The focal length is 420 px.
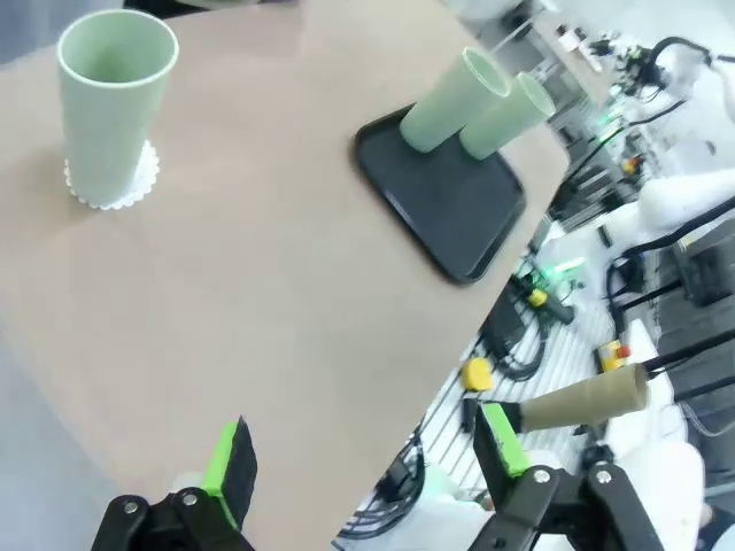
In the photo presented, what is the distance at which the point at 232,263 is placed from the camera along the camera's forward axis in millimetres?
380

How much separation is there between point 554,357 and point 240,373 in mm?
766

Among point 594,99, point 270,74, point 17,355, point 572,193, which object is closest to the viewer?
point 17,355

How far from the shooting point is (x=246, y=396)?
34.1 centimetres

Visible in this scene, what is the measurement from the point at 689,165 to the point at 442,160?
7.408 feet

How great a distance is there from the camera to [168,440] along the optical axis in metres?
0.290

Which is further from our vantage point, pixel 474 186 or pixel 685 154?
pixel 685 154

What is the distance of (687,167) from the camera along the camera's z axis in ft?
6.289

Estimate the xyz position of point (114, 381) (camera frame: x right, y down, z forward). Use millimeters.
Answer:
(-200, 81, 281)

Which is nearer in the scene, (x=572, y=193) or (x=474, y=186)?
(x=474, y=186)

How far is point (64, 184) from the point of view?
0.305 meters

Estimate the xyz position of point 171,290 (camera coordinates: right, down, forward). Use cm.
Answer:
(-17.0, 1.0, 33.7)

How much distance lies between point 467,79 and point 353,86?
0.189m

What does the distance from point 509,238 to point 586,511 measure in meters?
0.625

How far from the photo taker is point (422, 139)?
582 millimetres

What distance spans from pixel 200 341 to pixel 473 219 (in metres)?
0.446

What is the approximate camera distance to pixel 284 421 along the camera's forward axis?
1.155 feet

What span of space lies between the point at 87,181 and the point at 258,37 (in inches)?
14.31

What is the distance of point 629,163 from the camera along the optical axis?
214.7 centimetres

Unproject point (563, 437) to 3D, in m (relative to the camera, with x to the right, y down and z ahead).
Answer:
(0.428, 0.346, 0.799)

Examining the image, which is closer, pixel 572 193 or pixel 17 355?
pixel 17 355

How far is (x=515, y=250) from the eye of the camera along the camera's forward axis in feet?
2.179

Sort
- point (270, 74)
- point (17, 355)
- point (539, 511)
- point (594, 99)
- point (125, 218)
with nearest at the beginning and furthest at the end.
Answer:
1. point (539, 511)
2. point (17, 355)
3. point (125, 218)
4. point (270, 74)
5. point (594, 99)
